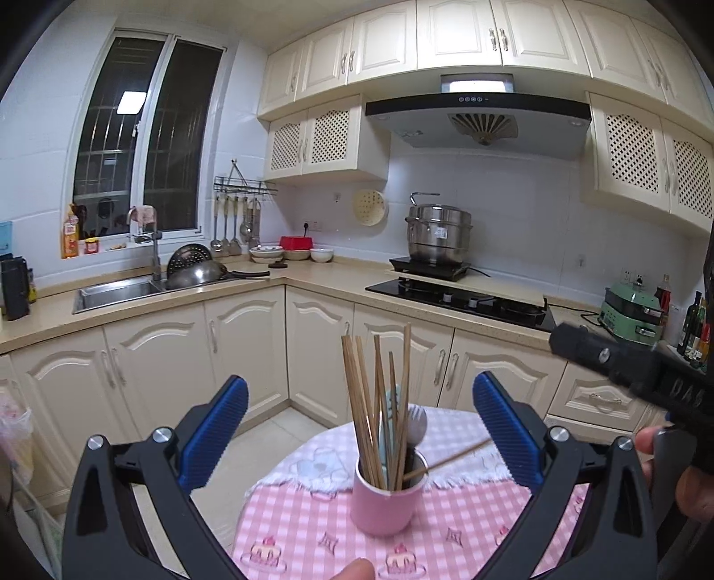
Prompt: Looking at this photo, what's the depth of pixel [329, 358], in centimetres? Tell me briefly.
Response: From the lens, pixel [329, 358] is about 123.0 centimetres away.

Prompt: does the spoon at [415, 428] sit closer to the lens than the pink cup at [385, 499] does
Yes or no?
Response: No.

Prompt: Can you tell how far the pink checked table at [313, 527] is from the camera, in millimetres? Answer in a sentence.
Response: The pink checked table at [313, 527] appears at a camera distance of 256 millimetres.

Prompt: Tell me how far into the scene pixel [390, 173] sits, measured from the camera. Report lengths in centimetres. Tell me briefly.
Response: Pixel [390, 173] lies at roughly 150.1 centimetres from the camera.

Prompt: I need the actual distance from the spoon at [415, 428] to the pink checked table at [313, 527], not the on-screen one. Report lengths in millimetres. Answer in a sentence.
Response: The actual distance between the spoon at [415, 428] and the pink checked table at [313, 527] is close to 190 millimetres.

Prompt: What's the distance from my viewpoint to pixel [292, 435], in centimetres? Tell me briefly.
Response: Along the camera's viewing axis, pixel [292, 435] is 128.4 centimetres out.

